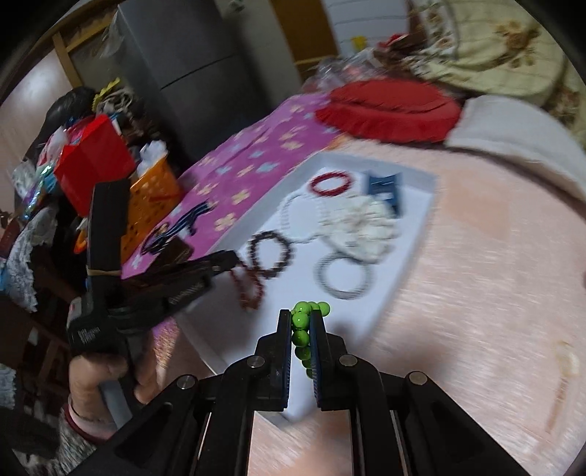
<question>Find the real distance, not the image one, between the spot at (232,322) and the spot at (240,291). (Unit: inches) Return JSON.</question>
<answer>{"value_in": 1.5}</answer>
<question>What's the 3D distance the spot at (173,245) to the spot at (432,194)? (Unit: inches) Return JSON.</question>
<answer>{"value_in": 17.0}</answer>
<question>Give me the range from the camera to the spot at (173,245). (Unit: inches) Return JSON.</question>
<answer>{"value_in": 14.4}</answer>
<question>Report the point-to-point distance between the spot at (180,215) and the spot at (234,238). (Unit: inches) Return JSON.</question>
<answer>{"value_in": 9.2}</answer>
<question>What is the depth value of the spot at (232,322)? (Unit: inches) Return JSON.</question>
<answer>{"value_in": 9.5}</answer>
